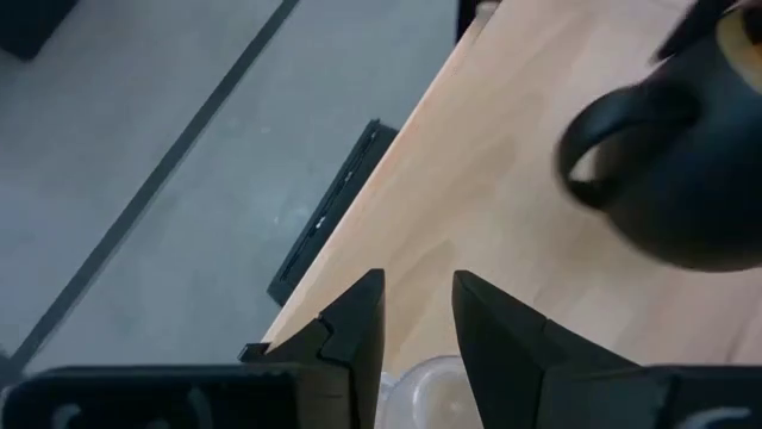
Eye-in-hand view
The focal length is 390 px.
| tool-frame planar gripper move to the handle | right 97mm / up 47mm |
| alignment offset from the gripper axis to the dark mug | right 110mm / up 36mm |
| tool tip to the dark mug along axis | 67mm |
